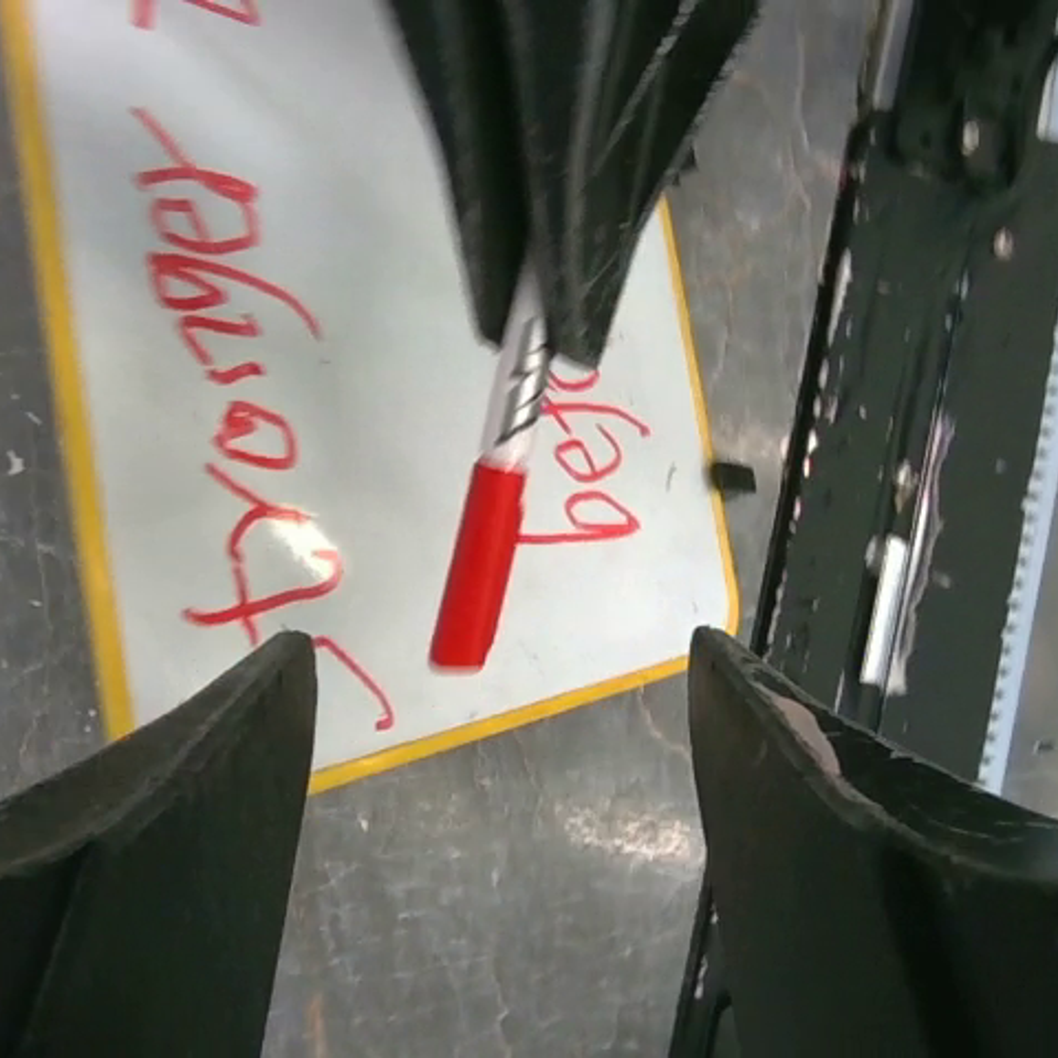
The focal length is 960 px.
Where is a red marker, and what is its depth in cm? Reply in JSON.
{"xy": [499, 474], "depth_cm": 18.2}
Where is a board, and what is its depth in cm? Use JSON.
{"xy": [272, 362], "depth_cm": 27.7}
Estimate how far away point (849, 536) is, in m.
0.46
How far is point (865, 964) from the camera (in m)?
0.07
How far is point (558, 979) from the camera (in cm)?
43.7
